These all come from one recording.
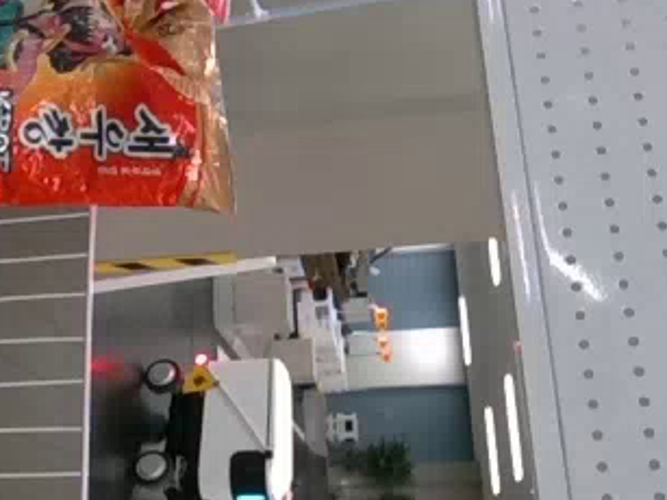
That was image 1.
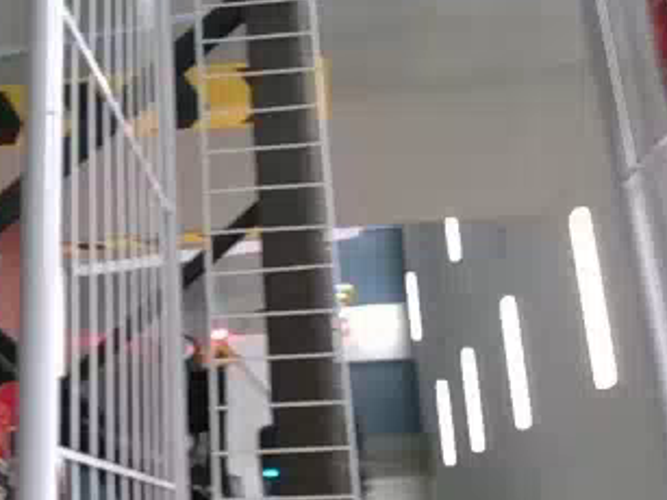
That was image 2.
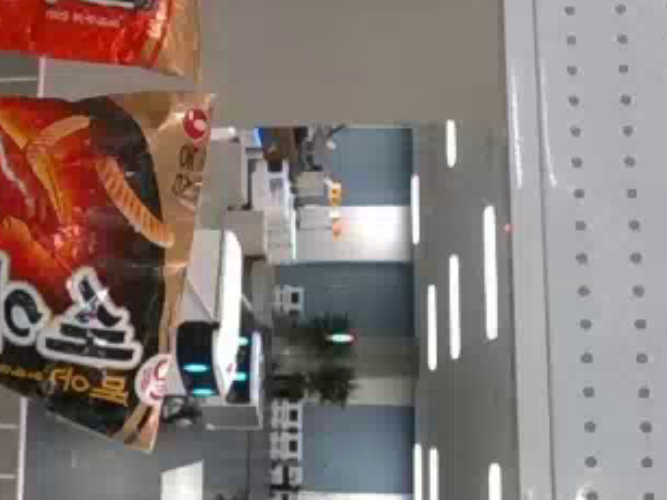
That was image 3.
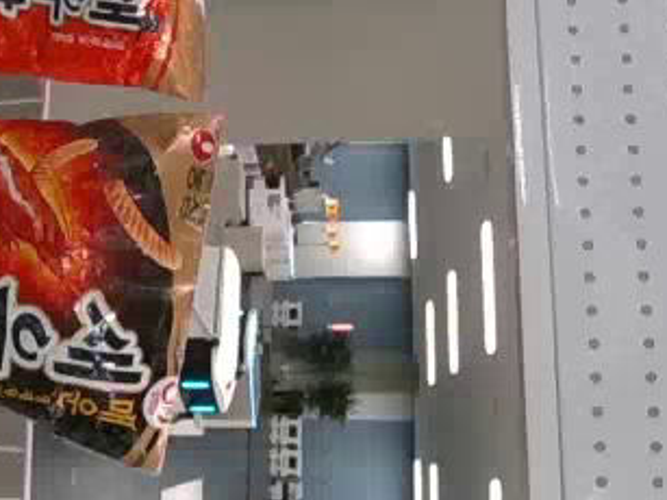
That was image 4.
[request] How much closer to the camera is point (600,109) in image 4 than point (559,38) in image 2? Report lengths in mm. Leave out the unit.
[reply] 1283
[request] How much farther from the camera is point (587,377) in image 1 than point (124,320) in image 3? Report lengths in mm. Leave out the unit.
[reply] 101
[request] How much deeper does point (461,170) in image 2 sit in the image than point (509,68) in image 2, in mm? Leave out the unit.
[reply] 378
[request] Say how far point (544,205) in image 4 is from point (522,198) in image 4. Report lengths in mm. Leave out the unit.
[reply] 11
